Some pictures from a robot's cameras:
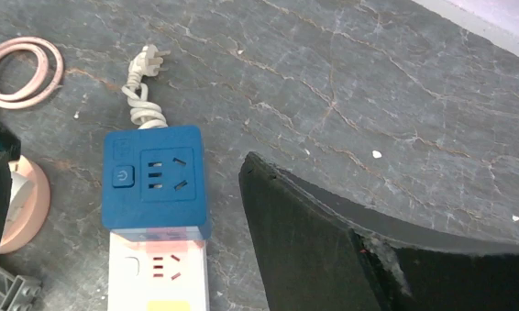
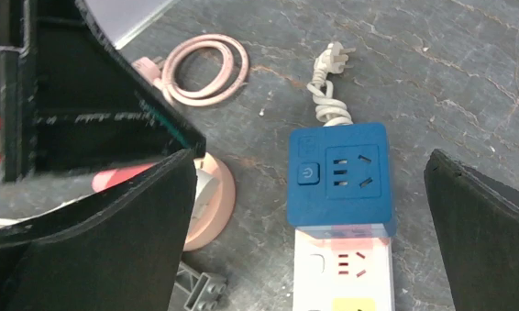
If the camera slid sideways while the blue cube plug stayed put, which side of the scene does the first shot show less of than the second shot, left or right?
left
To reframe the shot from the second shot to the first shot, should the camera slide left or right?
right
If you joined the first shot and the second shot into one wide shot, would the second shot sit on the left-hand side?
yes
